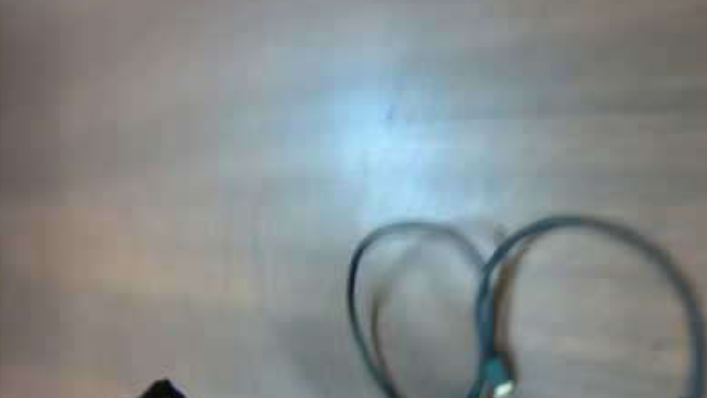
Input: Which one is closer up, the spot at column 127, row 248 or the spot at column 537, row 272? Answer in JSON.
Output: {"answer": "spot at column 537, row 272"}
